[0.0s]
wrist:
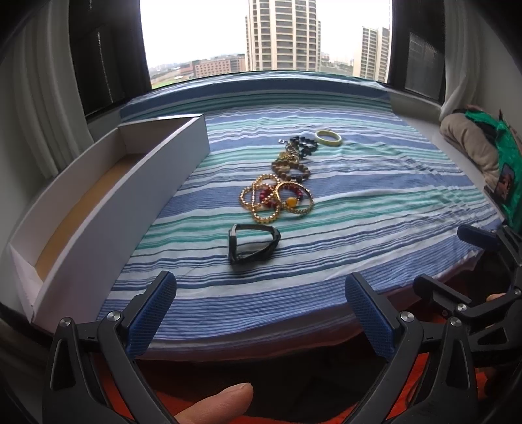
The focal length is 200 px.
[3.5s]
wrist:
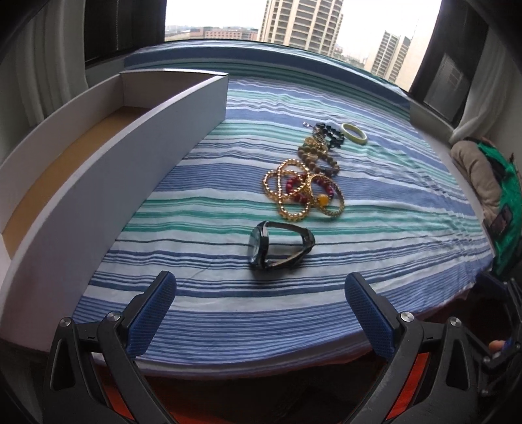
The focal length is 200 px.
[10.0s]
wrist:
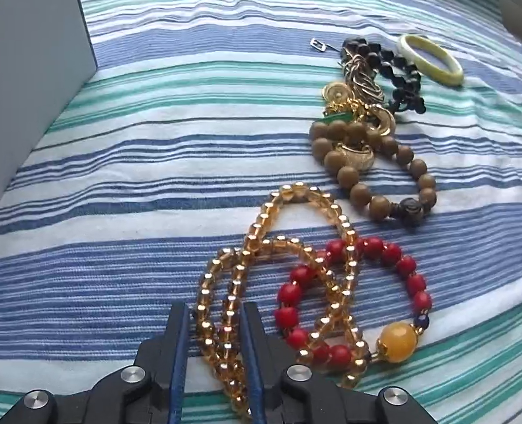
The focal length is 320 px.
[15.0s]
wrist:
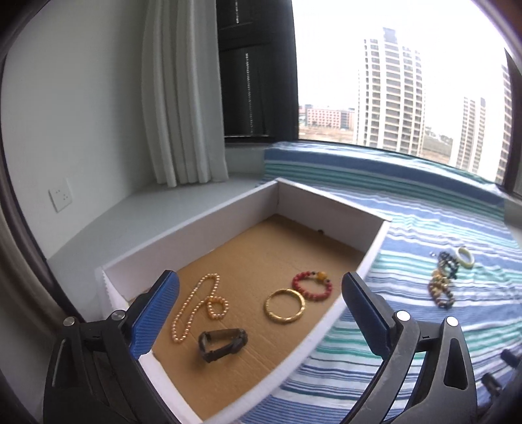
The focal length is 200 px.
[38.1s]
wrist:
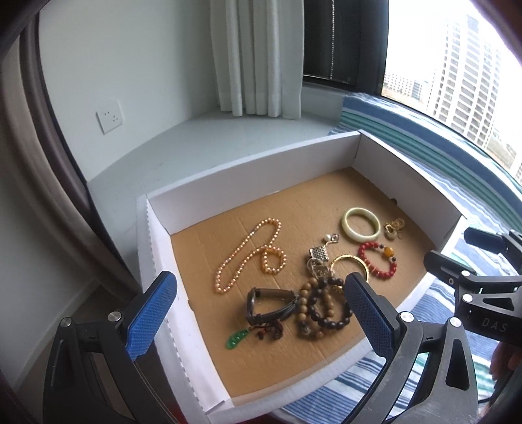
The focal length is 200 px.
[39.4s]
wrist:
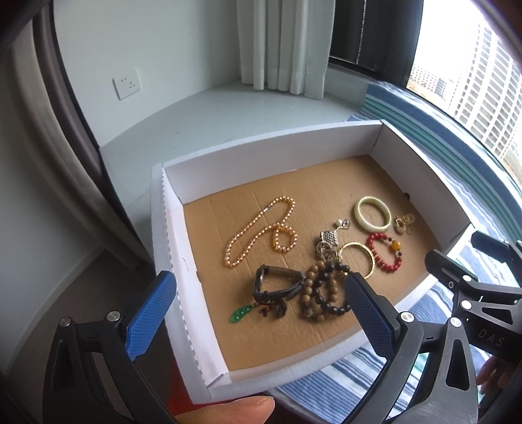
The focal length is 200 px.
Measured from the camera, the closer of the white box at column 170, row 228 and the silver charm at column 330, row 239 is the white box.
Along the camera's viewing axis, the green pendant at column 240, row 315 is 24.3 centimeters out.
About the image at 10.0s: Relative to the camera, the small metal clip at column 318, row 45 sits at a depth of 24.6 centimeters.
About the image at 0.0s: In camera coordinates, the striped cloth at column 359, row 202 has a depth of 33.0 centimeters.
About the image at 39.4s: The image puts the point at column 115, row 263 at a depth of 99.3 centimeters.
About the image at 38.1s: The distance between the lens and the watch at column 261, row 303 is 25.5 centimeters.
